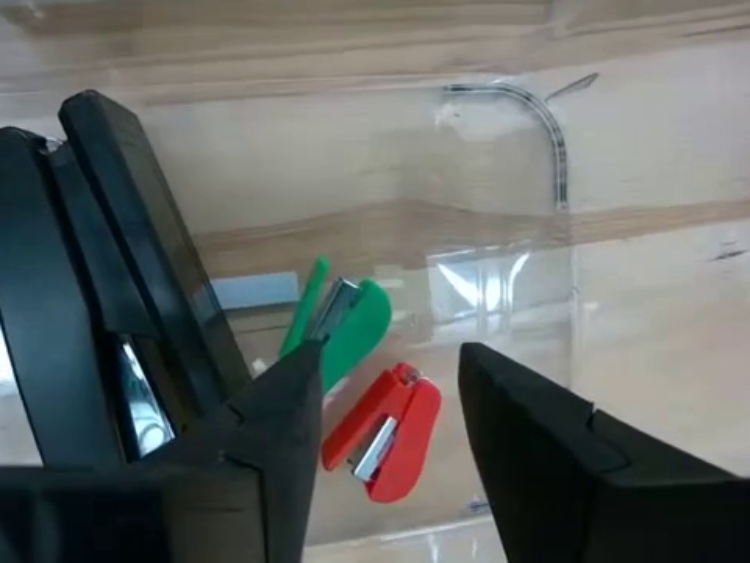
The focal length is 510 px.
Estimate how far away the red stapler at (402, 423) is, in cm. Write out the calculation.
Physical span: about 3.5 cm
Edge pixels: (357, 477), (433, 387)
Span in pixels = sqrt((433 - 357)^2 + (477 - 387)^2) = 118 px
Distance = focal length * physical span / span in pixels = 510 * 3.5 / 118 = 15.1 cm
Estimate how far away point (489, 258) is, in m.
0.167
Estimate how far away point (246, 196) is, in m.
0.152
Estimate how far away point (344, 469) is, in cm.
16.9
